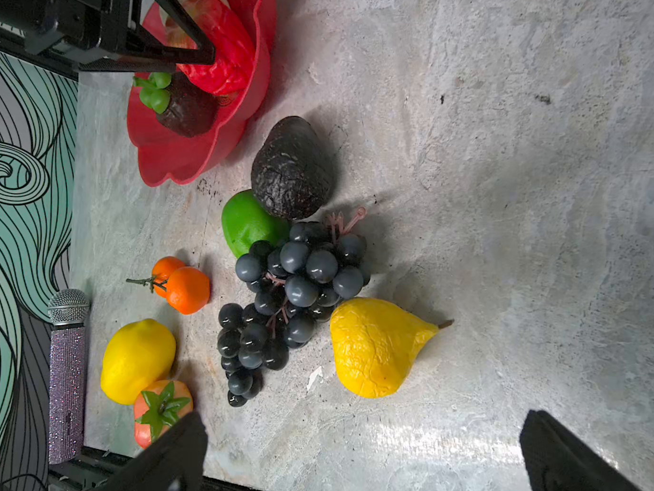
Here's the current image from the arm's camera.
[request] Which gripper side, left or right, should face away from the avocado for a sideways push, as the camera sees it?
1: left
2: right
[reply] 2
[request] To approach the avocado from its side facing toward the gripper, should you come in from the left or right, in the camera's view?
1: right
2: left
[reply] 1
